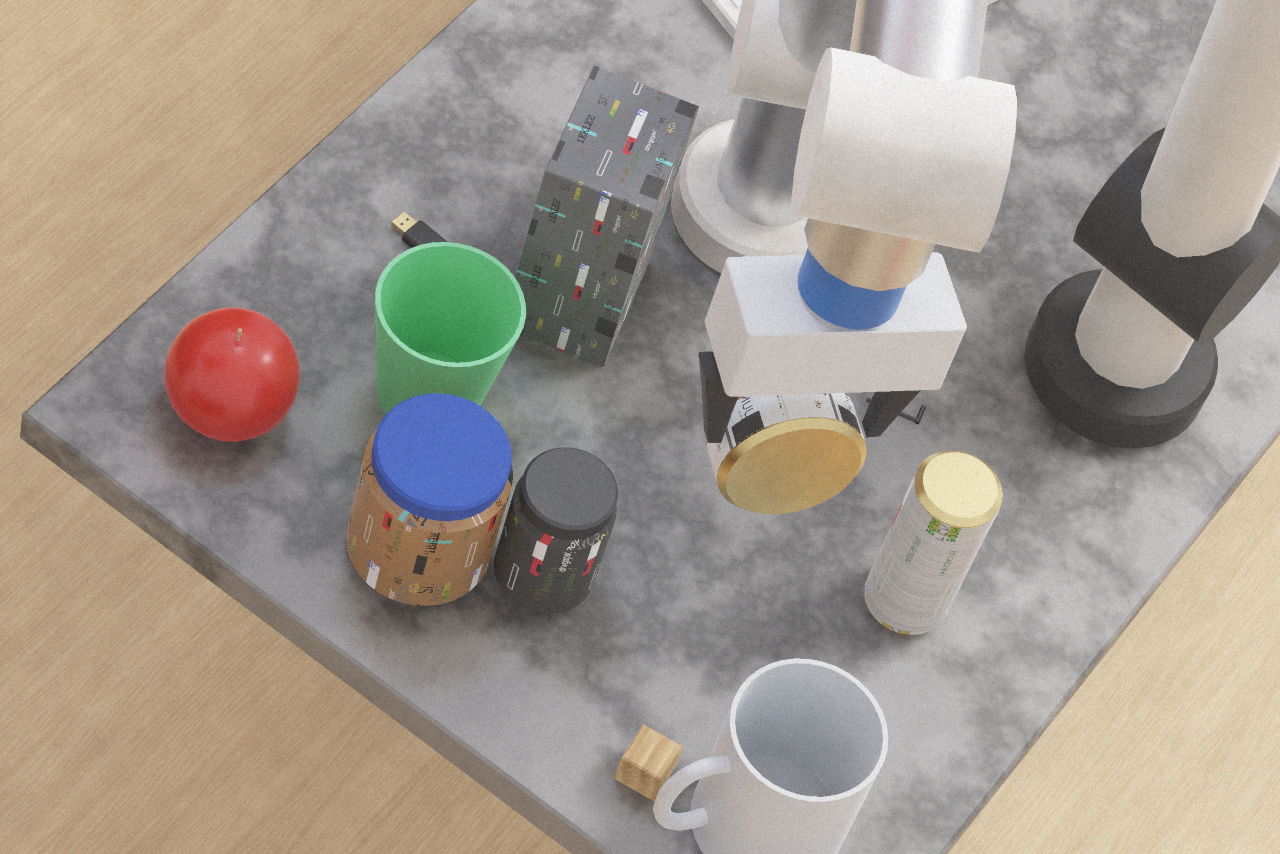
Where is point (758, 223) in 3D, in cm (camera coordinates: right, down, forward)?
(7.6, -13.0, 238.4)

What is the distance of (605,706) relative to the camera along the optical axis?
7.247ft

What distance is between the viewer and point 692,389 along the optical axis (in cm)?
234.7

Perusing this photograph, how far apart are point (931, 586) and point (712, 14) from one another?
49.3cm

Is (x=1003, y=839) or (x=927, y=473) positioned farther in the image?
(x=1003, y=839)

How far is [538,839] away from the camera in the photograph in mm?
2972

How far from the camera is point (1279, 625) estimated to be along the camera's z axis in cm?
322.0

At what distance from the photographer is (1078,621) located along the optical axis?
2.305 meters

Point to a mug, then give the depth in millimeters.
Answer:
[793, 748], 2197 millimeters

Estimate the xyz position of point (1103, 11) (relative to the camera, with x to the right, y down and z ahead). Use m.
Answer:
(0.321, -0.288, 2.588)

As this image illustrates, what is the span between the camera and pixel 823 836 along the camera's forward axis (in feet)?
6.932

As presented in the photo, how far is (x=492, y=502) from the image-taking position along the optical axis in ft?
7.067

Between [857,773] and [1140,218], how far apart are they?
1.263 ft

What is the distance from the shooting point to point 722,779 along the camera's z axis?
2109 mm

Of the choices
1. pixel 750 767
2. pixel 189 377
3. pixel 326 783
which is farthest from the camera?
pixel 326 783

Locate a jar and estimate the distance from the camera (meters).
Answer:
[556, 530], 2.158 meters

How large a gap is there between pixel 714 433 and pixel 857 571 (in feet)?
0.940

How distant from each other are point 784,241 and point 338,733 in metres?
0.785

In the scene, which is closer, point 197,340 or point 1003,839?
point 197,340
